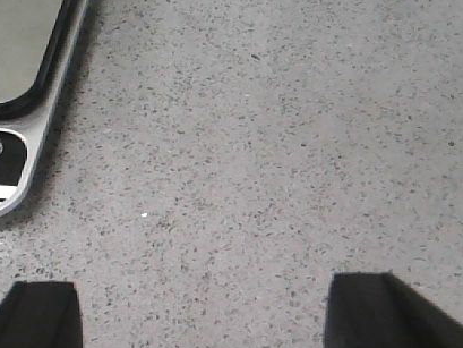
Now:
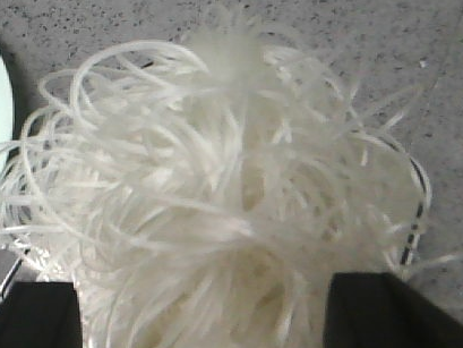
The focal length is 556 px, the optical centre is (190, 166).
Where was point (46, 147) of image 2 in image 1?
out of view
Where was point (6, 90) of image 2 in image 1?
out of view
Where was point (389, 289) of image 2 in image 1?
on the gripper
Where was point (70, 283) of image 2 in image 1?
on the gripper
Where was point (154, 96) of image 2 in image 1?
out of view
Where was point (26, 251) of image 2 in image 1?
out of view
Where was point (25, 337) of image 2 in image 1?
on the gripper
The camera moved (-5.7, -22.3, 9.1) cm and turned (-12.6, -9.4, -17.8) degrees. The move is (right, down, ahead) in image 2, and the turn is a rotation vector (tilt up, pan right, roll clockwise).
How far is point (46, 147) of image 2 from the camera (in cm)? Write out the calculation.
Match in image 1: out of view, so can't triangulate
Depth by eye ≈ 16.7 cm
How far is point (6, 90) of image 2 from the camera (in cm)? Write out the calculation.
Match in image 1: out of view, so can't triangulate
Depth by eye ≈ 26.2 cm
